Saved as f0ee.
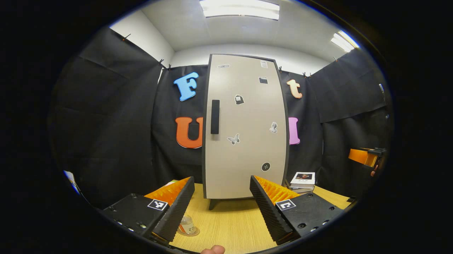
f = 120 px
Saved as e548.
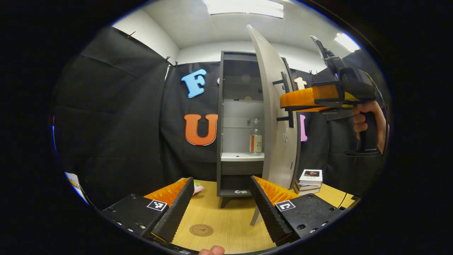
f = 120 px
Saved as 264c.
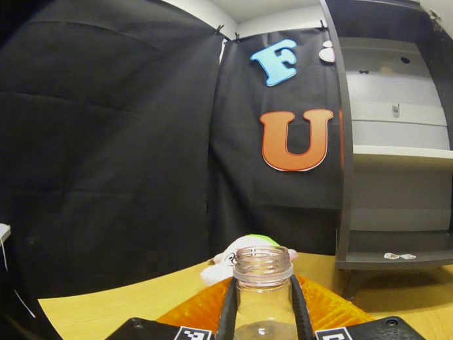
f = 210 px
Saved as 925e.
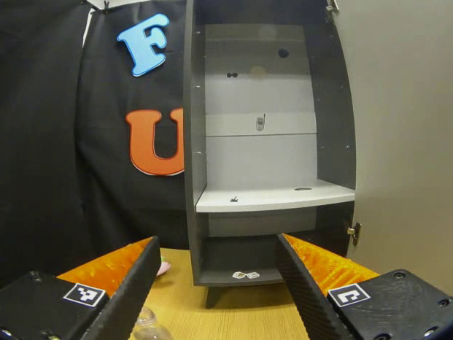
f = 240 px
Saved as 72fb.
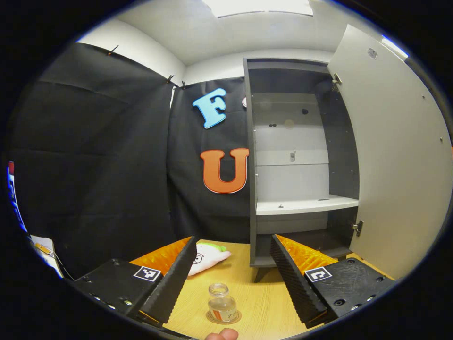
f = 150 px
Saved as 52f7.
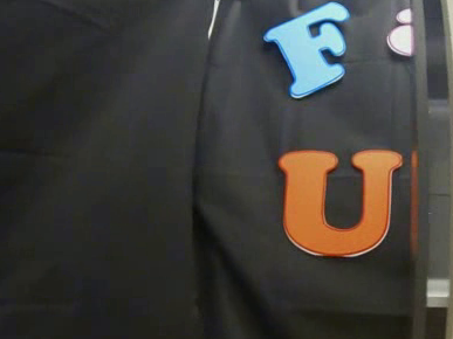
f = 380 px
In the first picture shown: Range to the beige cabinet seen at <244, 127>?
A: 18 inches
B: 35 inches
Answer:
A
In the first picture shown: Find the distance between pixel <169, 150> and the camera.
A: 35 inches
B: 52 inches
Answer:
A
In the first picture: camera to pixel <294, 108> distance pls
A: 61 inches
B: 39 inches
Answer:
B
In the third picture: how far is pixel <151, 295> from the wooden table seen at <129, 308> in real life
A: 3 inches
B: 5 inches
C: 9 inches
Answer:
A
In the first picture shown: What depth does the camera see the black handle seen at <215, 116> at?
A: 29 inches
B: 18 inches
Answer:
B
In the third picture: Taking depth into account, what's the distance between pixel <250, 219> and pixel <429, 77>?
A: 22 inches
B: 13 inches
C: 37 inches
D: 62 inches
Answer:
C
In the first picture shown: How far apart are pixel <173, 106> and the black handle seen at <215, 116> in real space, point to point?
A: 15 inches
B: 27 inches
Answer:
B
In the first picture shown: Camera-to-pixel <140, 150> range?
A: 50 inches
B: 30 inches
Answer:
B
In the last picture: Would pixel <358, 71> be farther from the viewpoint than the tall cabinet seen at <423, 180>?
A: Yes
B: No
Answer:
A
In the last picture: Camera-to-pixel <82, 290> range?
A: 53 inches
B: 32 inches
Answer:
B
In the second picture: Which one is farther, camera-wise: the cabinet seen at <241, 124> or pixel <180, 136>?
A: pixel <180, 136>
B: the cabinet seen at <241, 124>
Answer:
A
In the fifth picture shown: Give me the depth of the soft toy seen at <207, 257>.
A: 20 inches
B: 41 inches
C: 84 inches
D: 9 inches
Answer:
A
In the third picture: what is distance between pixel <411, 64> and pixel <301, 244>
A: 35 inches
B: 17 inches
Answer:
A
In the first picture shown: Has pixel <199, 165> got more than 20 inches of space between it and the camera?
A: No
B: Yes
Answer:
B
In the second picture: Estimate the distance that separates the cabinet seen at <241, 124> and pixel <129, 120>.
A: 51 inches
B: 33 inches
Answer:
B
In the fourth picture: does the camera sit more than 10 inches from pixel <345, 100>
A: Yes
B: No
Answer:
A
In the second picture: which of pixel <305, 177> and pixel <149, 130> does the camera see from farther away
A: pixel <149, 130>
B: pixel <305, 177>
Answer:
A
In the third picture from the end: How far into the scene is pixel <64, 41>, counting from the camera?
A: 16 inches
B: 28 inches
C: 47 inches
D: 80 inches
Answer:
B
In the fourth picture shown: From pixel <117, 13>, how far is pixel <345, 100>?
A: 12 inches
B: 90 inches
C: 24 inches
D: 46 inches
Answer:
D
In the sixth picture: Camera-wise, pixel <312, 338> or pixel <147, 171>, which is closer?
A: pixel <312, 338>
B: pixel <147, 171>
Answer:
A
